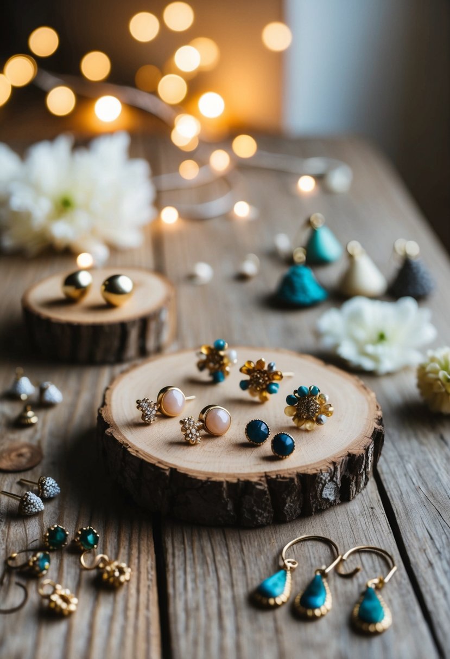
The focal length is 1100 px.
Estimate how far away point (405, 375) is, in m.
0.50
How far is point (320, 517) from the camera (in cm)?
41.0
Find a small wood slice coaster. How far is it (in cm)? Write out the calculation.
Pixel: (230, 456)
Edges: (100, 440), (380, 446)
Span in pixels = sqrt((380 - 100)^2 + (446 - 440)^2) = 280 px
Real span ≈ 10.5 cm
Depth = focal length * real span / span in pixels = 1100 * 10.5 / 280 = 41.2 cm
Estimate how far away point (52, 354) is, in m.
0.52
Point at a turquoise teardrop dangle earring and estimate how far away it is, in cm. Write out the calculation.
Pixel: (369, 598)
Edges: (367, 545), (373, 633)
Span in pixels = sqrt((373 - 367)^2 + (633 - 545)^2) = 88 px
Real span ≈ 2.9 cm
Depth = focal length * real span / span in pixels = 1100 * 2.9 / 88 = 36.2 cm
